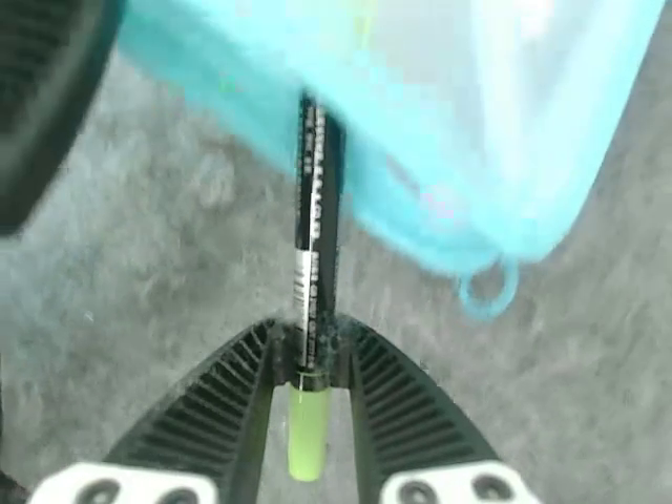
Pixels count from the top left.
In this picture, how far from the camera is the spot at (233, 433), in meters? 0.086 meters.
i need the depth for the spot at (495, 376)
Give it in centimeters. 23.0 centimeters.
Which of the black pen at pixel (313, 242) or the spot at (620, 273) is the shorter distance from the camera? The black pen at pixel (313, 242).
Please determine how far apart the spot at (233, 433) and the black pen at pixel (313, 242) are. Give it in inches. 1.8 inches.
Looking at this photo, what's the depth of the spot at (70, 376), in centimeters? 22.3 centimeters.
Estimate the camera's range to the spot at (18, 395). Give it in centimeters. 22.5 centimeters.
